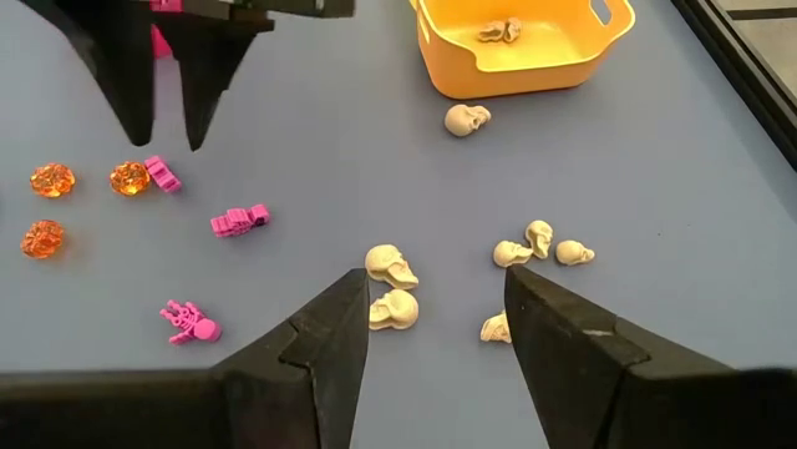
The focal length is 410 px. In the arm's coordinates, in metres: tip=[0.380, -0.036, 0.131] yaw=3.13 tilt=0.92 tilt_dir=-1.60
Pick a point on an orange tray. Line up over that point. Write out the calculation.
Orange tray: at (477, 69)
Where the gripper would land: (409, 385)
Offset right in the image ≈ 0.049 m
Offset up in the image ≈ 0.201 m
Image right, in the arm's axes = (cos(yaw), sin(yaw)) = (cos(3.13), sin(3.13)) = (-1.000, 0.012)
Image up, in the arm's axes = (-sin(yaw), cos(yaw)) = (-0.012, -1.000)
Move = offset right × image right + offset up × image up = 0.049 × (-1.000, 0.012) + 0.201 × (-0.012, -1.000) = (-0.051, -0.200) m
New position = tip + move = (0.380, -0.036) + (-0.051, -0.200) = (0.329, -0.236) m
Length of the move = √((-0.051)² + (-0.200)²) = 0.206 m
Lined up already (within 0.02 m)? 0.206 ≥ 0.02, so no
